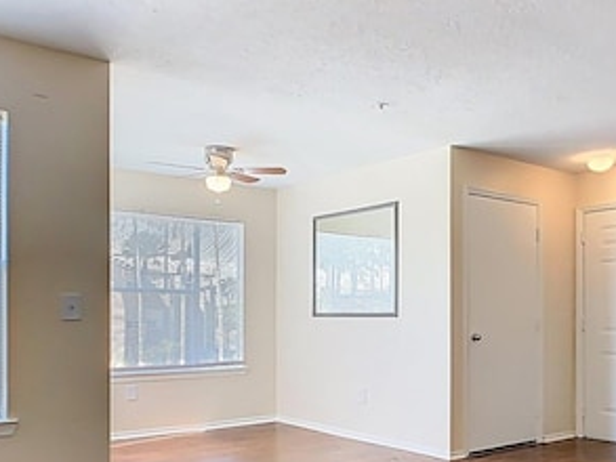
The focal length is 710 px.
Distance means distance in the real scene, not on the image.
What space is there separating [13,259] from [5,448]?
0.92 metres

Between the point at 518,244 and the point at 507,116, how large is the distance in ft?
5.15

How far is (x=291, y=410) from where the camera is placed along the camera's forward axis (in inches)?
283

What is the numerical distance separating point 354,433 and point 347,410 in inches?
9.2

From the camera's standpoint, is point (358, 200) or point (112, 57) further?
point (358, 200)

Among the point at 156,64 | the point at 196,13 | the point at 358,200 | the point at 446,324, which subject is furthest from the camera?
the point at 358,200

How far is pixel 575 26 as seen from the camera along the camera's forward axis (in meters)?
3.29

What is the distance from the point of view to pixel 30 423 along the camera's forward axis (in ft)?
11.5

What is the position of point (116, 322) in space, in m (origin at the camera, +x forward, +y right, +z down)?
(6.48, -1.72, 0.85)

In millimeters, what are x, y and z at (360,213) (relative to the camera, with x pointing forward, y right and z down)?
(6500, 488, -143)

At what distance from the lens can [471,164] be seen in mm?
5703

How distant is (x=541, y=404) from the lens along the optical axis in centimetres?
602

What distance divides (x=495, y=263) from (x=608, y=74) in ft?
7.21

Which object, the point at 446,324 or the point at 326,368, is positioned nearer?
the point at 446,324

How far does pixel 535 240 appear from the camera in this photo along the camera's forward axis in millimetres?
6113

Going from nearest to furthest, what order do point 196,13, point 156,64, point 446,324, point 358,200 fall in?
point 196,13, point 156,64, point 446,324, point 358,200

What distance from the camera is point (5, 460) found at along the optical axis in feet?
11.3

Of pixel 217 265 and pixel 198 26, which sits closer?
pixel 198 26

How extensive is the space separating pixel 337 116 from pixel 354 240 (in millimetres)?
1903

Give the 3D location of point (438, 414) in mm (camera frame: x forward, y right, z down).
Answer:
(5431, 1039, 1464)

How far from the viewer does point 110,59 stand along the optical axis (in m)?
3.92

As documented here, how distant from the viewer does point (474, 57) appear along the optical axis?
12.3ft

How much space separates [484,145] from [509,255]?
3.19ft
